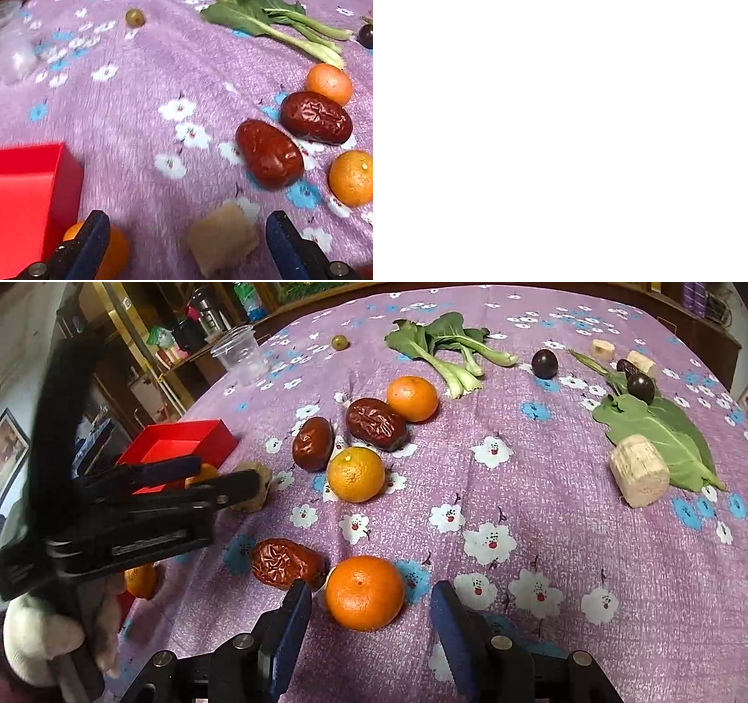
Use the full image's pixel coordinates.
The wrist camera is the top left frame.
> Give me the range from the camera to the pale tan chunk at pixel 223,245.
11.6 cm
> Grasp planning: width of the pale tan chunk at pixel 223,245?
3.1 cm
